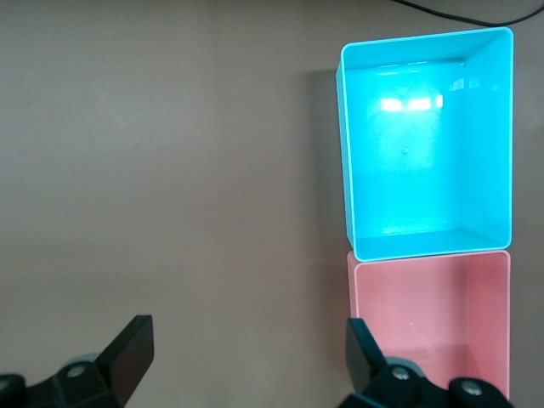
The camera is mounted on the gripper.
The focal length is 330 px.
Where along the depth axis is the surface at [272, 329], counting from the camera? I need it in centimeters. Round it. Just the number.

63

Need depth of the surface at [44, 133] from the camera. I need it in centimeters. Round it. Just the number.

58

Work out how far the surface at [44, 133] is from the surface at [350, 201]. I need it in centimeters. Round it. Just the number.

55

